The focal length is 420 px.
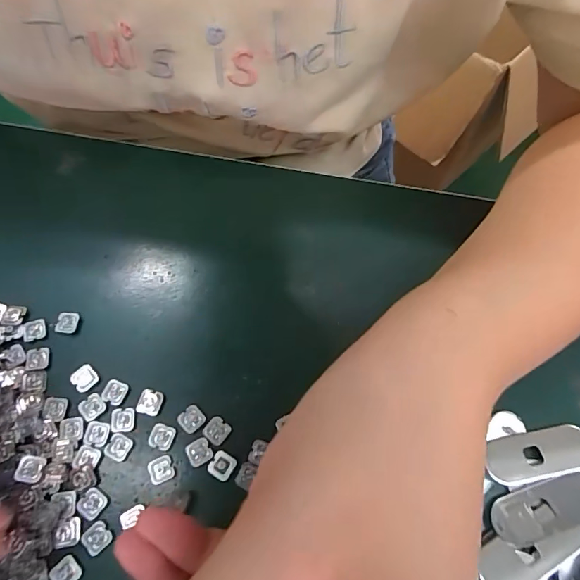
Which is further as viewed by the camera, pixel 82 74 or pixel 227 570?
pixel 82 74

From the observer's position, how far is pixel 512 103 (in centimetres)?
73.4

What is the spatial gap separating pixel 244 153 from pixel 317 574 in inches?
10.02

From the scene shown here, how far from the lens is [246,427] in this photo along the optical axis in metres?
0.188

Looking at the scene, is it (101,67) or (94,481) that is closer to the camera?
(94,481)

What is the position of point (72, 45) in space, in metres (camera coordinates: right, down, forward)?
(-0.104, -0.117, 0.203)

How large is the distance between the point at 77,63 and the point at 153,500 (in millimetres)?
209

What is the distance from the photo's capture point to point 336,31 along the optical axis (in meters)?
0.196

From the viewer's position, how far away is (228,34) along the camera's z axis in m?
0.200

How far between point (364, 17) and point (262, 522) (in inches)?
8.10

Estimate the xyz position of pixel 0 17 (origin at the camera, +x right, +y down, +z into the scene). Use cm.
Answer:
(-13.1, -12.3, 19.1)

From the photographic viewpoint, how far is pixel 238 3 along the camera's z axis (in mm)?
190

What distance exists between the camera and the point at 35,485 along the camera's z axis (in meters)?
0.173

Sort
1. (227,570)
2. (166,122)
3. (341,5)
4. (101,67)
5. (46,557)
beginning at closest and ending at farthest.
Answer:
1. (227,570)
2. (46,557)
3. (341,5)
4. (101,67)
5. (166,122)

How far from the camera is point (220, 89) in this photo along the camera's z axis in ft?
0.709

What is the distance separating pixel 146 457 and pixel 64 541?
4.3 centimetres

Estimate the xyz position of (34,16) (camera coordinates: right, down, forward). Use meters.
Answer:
(-0.115, -0.123, 0.191)

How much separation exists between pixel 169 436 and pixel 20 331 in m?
0.089

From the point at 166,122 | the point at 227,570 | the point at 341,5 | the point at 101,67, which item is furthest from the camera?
the point at 166,122

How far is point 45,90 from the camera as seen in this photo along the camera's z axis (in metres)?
0.232

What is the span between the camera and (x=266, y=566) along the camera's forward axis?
8.8 cm

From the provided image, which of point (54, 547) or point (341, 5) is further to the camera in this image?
point (341, 5)
